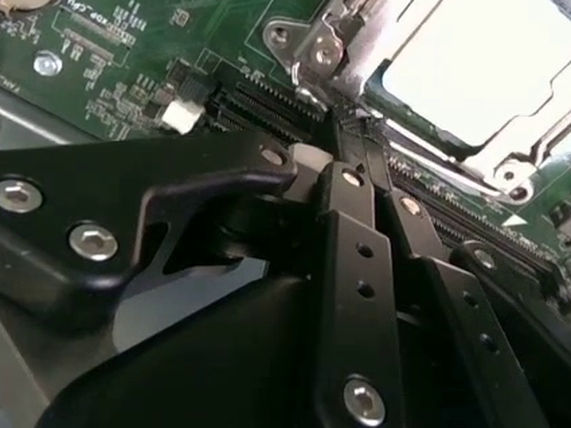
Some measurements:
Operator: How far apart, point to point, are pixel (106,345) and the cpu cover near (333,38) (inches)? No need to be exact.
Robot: It comes to 4 in.
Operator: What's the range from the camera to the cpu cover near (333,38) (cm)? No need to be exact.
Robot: 14 cm from the camera.
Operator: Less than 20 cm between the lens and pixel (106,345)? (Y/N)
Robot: Y.
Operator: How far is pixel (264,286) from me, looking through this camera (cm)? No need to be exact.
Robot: About 9 cm from the camera.
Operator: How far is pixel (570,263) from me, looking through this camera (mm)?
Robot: That's 188 mm.
